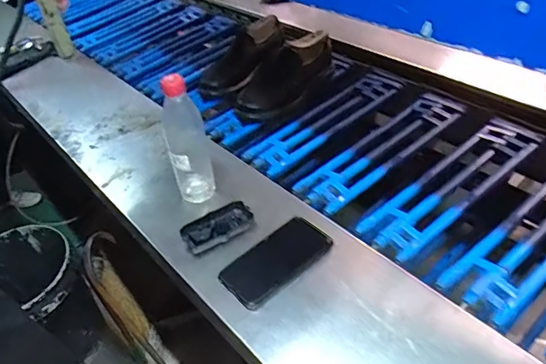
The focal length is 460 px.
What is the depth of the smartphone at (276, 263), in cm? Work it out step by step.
Edges: (232, 294), (318, 228)
True size across the line of sight ≈ 15.3 cm
Size in pixels = √((318 − 232)² + (294 − 228)²) = 108 px
Depth = focal length × true size ÷ size in pixels = 460 × 15.3 ÷ 108 = 65.2 cm
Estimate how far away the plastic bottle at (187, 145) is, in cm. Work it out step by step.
Edges: (170, 74), (201, 203)
True size across the line of sight ≈ 20.5 cm
Size in pixels = √((201 − 170)² + (203 − 74)²) = 133 px
Depth = focal length × true size ÷ size in pixels = 460 × 20.5 ÷ 133 = 70.9 cm
